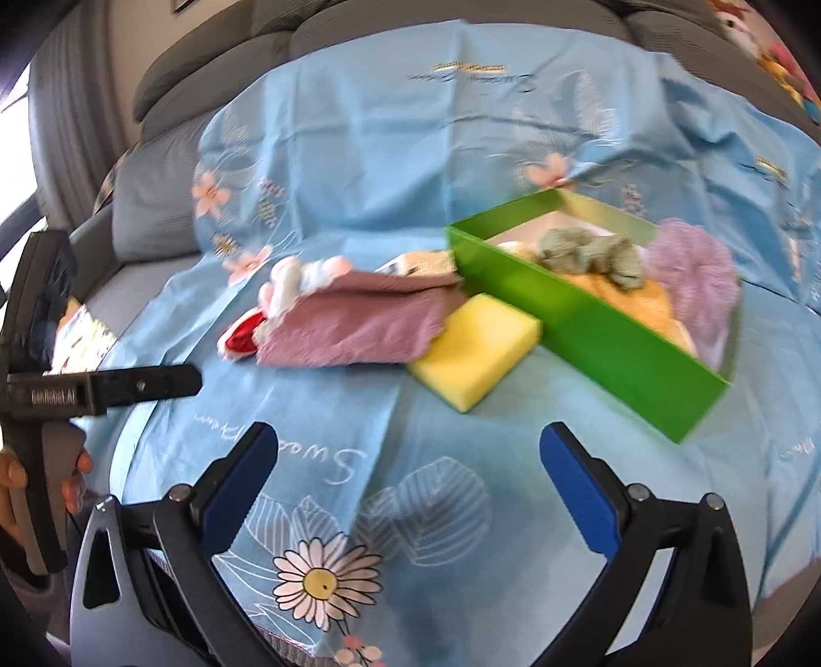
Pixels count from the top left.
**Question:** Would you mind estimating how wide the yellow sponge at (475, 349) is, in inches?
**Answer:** About 2.4 in across.

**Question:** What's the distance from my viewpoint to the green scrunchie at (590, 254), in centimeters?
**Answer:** Looks like 21.6 cm.

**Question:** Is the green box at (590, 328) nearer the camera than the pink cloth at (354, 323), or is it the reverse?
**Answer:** Should be the green box.

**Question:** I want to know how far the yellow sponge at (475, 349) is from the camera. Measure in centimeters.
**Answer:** 22.0 cm from the camera.

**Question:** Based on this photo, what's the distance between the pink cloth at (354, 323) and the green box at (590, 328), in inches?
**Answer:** The distance is about 6.8 in.

